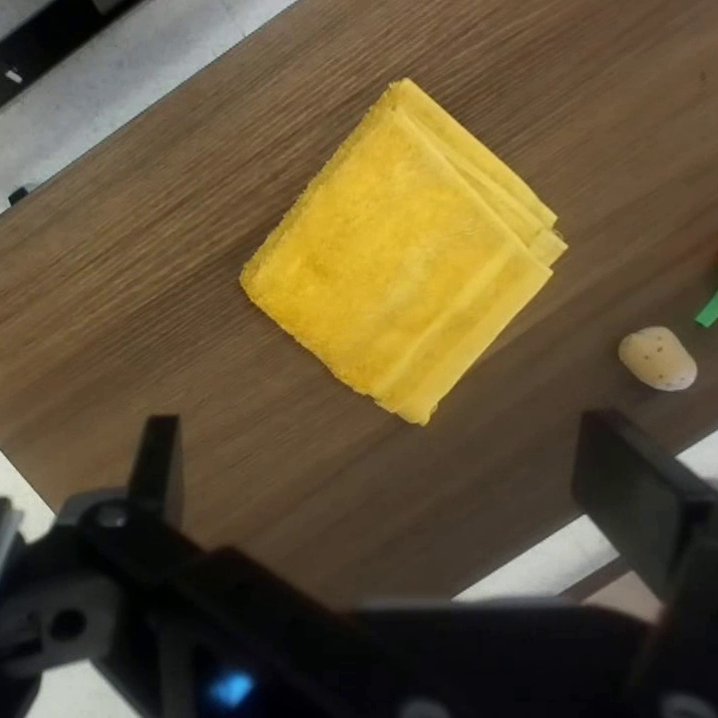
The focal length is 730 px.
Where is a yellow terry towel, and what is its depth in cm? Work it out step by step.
Position in the image: (394, 272)
Opposite edges: (319, 358), (493, 154)
Span in pixels = √((493 - 319)² + (358 - 154)²) = 268 px
Real span ≈ 18.1 cm
Depth = focal length × real span / span in pixels = 730 × 18.1 / 268 = 49.3 cm
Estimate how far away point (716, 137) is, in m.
0.514
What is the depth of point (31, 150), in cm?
113.1
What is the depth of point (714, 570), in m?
0.092
